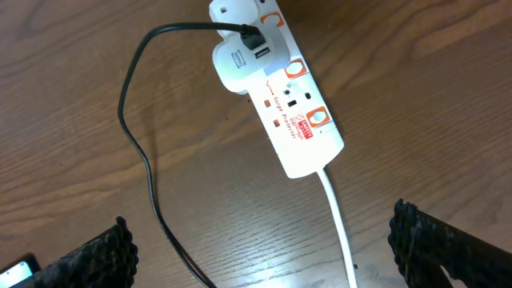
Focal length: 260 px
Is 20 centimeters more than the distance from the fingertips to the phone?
No
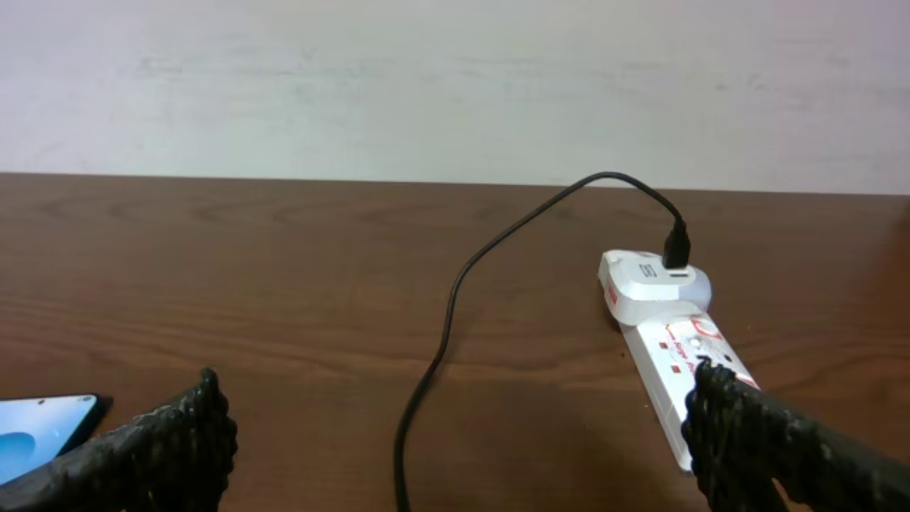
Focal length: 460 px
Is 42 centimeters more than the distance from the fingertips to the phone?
Yes
